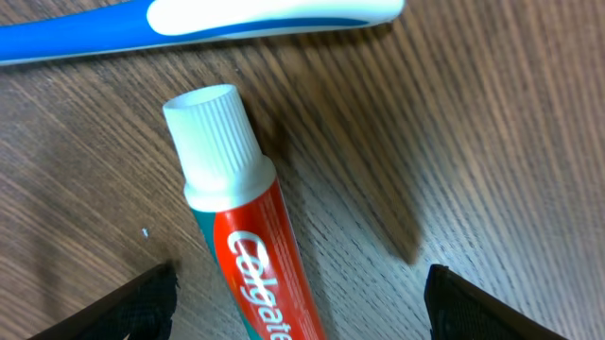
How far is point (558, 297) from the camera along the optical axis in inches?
4.44

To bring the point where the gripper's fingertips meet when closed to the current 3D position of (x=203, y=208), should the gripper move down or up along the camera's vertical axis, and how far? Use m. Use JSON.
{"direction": "up", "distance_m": 0.026}

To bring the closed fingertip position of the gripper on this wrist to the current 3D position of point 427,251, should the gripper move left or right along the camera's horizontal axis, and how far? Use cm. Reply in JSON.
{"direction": "right", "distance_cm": 4.2}

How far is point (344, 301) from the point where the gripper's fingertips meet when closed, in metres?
0.02

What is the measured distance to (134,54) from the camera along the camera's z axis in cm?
7.1

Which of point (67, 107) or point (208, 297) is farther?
point (208, 297)

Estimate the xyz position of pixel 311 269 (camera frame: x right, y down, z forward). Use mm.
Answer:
(3, 33, 101)

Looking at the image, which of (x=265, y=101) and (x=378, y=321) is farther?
(x=378, y=321)

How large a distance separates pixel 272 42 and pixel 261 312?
2.60 inches

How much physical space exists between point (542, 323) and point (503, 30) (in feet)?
0.37

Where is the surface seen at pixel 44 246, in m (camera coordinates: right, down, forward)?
(-0.080, 0.023, 0.094)

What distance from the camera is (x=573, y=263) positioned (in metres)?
0.11

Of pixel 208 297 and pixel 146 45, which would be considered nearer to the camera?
pixel 146 45

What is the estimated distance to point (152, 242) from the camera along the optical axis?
0.309 feet

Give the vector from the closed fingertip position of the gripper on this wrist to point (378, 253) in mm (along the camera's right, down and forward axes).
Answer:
(26, -7, 5)

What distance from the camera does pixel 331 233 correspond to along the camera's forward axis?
9.6 cm

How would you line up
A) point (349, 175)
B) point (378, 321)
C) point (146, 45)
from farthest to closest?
point (378, 321), point (349, 175), point (146, 45)

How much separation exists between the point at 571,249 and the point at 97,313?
0.14 metres

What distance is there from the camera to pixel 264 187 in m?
0.07

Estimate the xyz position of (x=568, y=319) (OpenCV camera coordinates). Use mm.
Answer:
(103, 58, 119)

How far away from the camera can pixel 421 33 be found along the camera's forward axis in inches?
2.82

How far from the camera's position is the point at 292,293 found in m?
0.08

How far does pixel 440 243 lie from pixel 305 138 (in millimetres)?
57

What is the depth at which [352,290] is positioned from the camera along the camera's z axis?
0.11 m

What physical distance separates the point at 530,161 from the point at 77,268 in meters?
0.14

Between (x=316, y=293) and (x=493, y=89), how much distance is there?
0.08 metres

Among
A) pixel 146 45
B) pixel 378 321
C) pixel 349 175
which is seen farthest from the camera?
pixel 378 321
